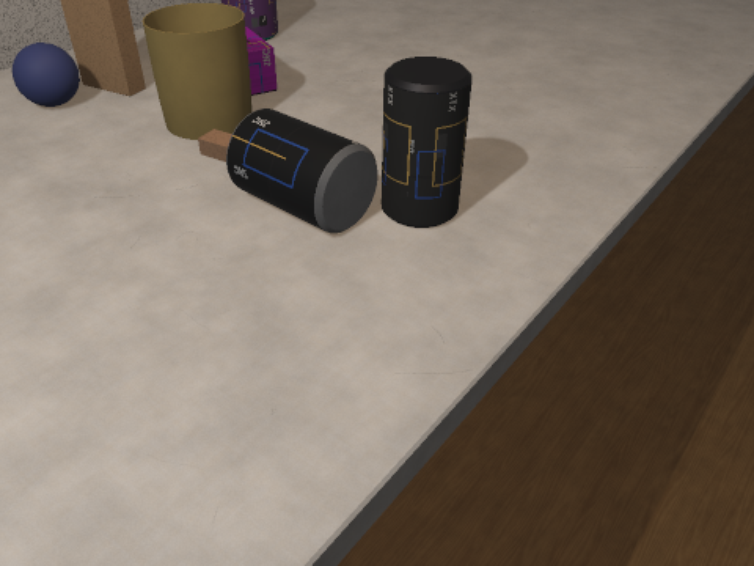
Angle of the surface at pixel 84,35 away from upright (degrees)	0
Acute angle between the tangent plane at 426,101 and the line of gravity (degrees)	1
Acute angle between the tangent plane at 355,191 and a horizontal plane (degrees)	90
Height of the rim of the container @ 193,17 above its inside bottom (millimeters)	104
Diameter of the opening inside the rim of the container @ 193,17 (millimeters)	94
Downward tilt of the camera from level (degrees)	38
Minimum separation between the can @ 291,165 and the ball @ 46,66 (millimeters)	276
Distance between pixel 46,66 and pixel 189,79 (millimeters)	179
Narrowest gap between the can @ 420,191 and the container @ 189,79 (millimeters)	195
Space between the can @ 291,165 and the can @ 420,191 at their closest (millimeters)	4
